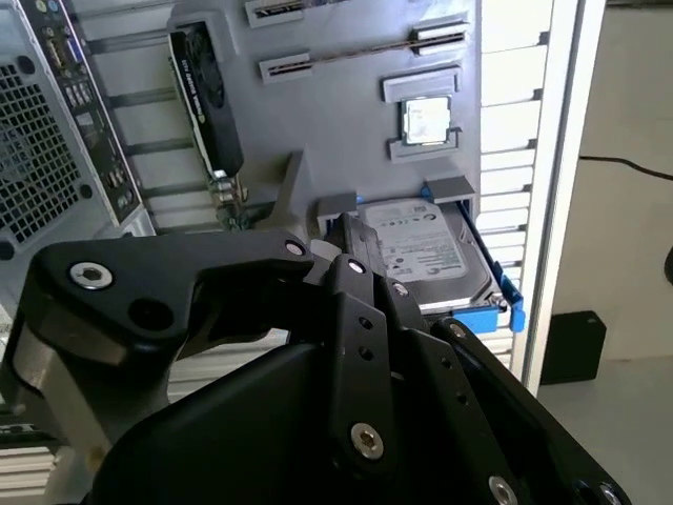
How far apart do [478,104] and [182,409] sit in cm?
32.2

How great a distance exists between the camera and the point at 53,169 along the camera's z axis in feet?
0.855

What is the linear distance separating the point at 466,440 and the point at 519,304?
0.597ft

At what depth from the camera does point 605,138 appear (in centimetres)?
111.5

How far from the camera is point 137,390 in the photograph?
0.221 feet

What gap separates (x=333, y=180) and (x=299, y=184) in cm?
6.3

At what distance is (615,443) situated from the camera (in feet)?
4.188

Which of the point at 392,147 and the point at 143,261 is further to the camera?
the point at 392,147

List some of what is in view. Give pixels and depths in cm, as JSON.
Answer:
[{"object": "ram", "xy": [363, 54], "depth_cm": 29.8}, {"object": "hard drive", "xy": [421, 247], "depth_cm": 29.0}]

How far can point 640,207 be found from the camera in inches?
46.96

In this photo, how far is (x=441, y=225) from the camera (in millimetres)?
309

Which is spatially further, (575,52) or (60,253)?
(575,52)

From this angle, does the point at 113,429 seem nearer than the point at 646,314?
Yes

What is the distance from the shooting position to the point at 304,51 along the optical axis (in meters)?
0.300

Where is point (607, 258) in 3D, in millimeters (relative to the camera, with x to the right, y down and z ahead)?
(841, 21, 1275)

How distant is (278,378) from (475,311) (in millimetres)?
183

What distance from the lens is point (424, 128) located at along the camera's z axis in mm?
319

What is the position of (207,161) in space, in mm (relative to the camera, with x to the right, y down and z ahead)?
(-83, -59, 270)
